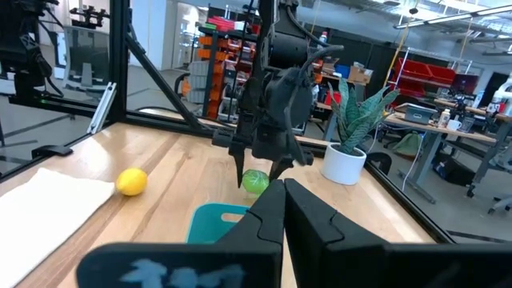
[request] how far ahead along the gripper direction is the yellow fruit located at <132, 179>
[reply] 239 millimetres
[request] How far the fingers are from the green ball located at <254, 178>?
[reply] 343 millimetres
[request] left or right to line up w/ the yellow fruit located at <132, 179>?
[reply] left
